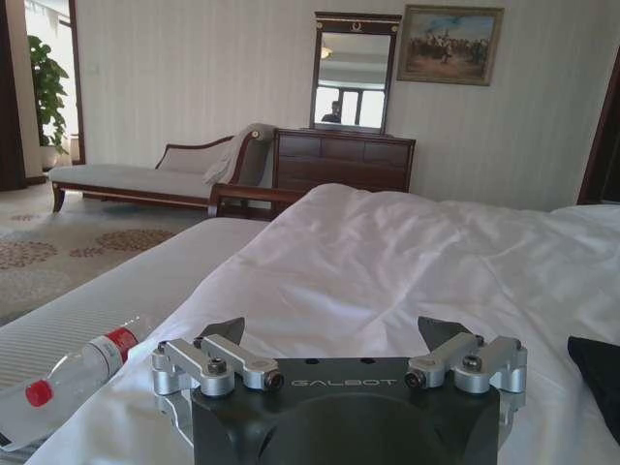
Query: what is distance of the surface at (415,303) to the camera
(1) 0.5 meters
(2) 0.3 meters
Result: 1
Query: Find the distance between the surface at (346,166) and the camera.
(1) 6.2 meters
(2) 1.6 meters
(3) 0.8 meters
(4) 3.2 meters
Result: 4
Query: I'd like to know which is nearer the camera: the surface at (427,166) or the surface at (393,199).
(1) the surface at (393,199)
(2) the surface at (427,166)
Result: 1
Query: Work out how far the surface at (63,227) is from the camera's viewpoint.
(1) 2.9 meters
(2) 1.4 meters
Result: 1
